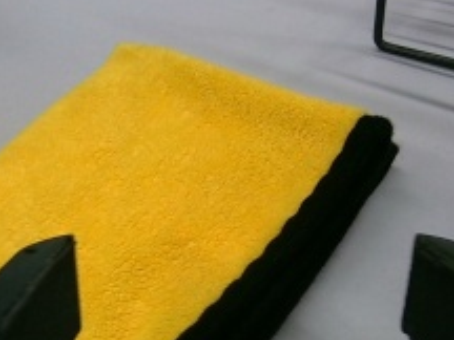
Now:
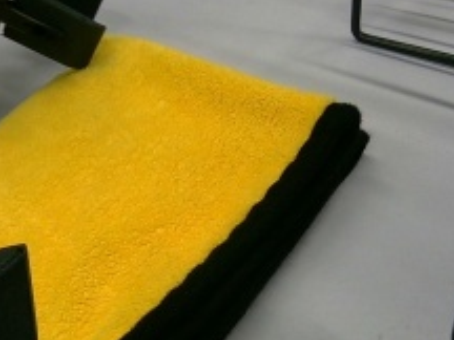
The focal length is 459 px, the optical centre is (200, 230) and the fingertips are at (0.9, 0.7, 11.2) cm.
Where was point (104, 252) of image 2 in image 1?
[135, 267]
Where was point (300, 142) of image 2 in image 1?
[332, 155]
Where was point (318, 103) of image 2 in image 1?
[349, 116]
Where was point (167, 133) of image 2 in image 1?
[193, 144]
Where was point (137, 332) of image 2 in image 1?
out of view
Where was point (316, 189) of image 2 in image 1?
[349, 203]
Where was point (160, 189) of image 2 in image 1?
[190, 202]
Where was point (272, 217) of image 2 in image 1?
[307, 231]
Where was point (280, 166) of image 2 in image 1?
[313, 179]
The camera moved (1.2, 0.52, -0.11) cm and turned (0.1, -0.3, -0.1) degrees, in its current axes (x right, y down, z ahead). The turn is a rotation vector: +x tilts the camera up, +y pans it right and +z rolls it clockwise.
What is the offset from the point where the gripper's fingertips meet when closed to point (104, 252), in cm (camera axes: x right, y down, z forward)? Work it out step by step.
Same point in image 1: (135, 267)
Lens distortion: small
Corrected for the turn = (135, 267) rotated by (-0.1, 0.3, 0.1) degrees = (137, 268)
Shift in x = 137 - 104 = 33 px
Pixels from centre = 137 - 200 = -63 px
Depth = (focal length × move right - pixels from centre × move ahead) / shift = (459 × 1.2 - (-63) × (-0.11)) / 33 = (550.8 - 6.93) / 33 = 543.87 / 33 = 16.5 cm
Right of the camera = (x - centre x) × depth / focal length = (104 - 200) × 16.5 / 459 = -3.5 cm
Down from the camera = (y - centre y) × depth / focal length = (252 - 230) × 16.5 / 459 = 0.8 cm
Offset = (right, down, depth) - fingertips = (-3.5, 0.8, 16.5) - (0.9, 0.7, 11.2) = (-4.4, 0.1, 5.3) cm
Between the fingers? no
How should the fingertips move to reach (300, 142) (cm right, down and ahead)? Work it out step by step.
Same point in image 1: (332, 155)
Lens distortion: small
Corrected for the turn = (332, 155) rotated by (-0.1, 0.3, 0.1) degrees = (335, 156)
Shift in x = 335 - 300 = 35 px
Pixels from centre = 335 - 200 = 135 px
Depth = (focal length × move right - pixels from centre × move ahead) / shift = (459 × 1.2 - 135 × (-0.11)) / 35 = (550.8 - (-14.85)) / 35 = 565.65 / 35 = 16.2 cm
Right of the camera = (x - centre x) × depth / focal length = (300 - 200) × 16.2 / 459 = 3.5 cm
Down from the camera = (y - centre y) × depth / focal length = (142 - 230) × 16.2 / 459 = -3.1 cm
Offset = (right, down, depth) - fingertips = (3.5, -3.1, 16.2) - (0.9, 0.7, 11.2) = (2.6, -3.8, 5.0) cm
Between the fingers? no
